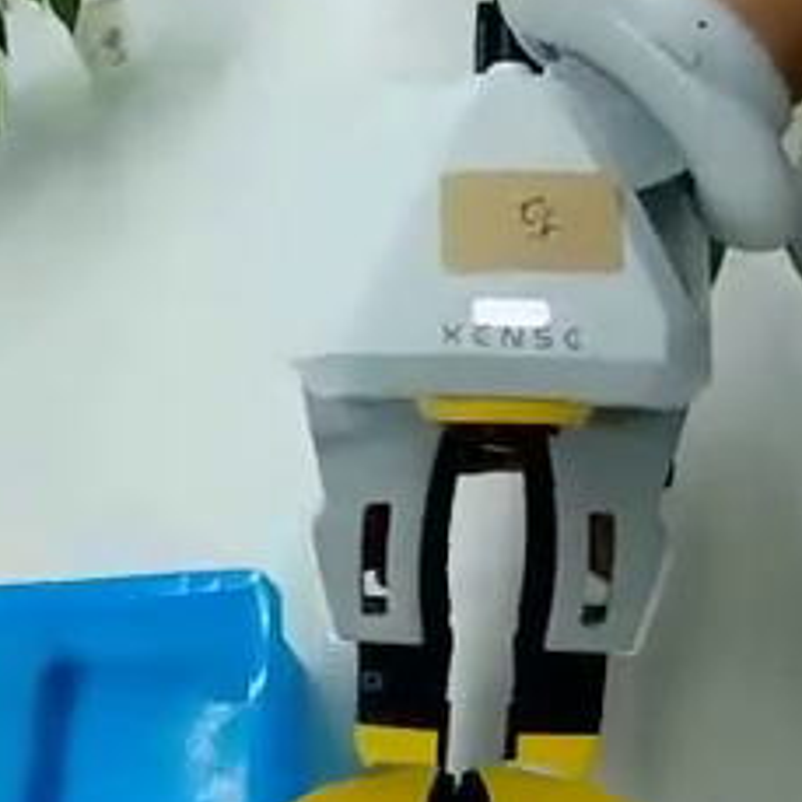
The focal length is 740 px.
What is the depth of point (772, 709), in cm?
22.2
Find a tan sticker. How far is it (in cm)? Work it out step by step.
Position in the image: (534, 222)
Endpoints: (439, 222), (621, 222)
Span in the image = 621 - 439 = 182 px
Actual span ≈ 2.5 cm
Distance = focal length × actual span / span in the image = 740 × 2.5 / 182 = 10.2 cm
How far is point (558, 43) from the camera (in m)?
0.102
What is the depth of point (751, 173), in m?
0.097
